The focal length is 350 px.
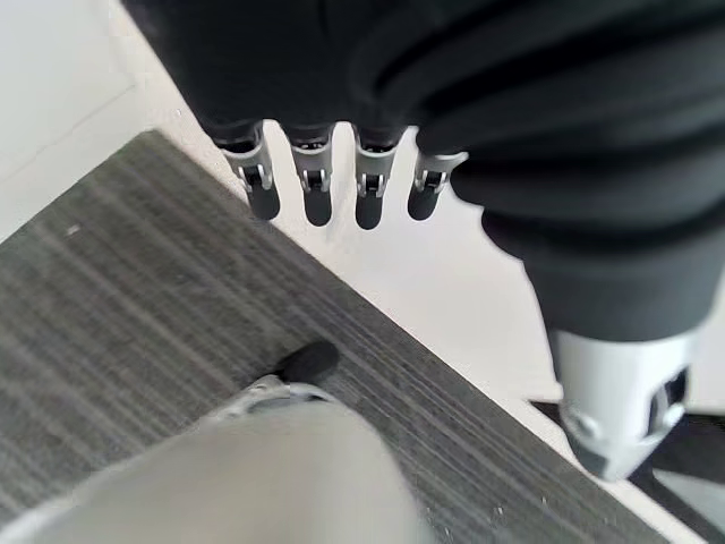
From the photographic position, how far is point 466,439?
0.650 m

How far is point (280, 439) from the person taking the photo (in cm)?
16.3

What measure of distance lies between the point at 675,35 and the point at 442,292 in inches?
16.58

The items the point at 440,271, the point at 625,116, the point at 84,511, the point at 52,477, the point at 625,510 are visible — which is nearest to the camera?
the point at 625,116

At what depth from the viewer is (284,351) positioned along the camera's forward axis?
0.628 m

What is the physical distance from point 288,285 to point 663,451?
57.9cm

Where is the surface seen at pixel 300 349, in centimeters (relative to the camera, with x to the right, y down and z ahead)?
(-12.9, 10.3, 63.2)

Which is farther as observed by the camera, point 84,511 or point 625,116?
point 84,511

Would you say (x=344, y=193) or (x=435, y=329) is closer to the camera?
(x=344, y=193)

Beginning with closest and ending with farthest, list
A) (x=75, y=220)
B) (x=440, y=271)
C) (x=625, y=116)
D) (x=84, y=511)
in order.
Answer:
(x=625, y=116), (x=84, y=511), (x=440, y=271), (x=75, y=220)

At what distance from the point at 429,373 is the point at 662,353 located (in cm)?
61.4

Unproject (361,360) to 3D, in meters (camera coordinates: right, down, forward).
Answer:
(-0.019, 0.127, 0.649)

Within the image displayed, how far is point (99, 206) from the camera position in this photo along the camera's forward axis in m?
0.618

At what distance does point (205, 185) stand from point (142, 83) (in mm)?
182

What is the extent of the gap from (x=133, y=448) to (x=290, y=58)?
0.670 metres

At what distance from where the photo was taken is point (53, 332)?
1.839 ft

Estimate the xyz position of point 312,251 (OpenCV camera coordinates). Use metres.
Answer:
(-0.115, -0.078, 0.670)

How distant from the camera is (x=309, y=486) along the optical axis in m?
0.144

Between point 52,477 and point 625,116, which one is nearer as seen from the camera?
point 625,116

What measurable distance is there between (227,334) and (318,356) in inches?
6.44

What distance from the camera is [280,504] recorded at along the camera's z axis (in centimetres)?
13.2

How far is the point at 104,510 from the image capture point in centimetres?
11.6

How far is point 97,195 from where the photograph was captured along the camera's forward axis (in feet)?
2.043
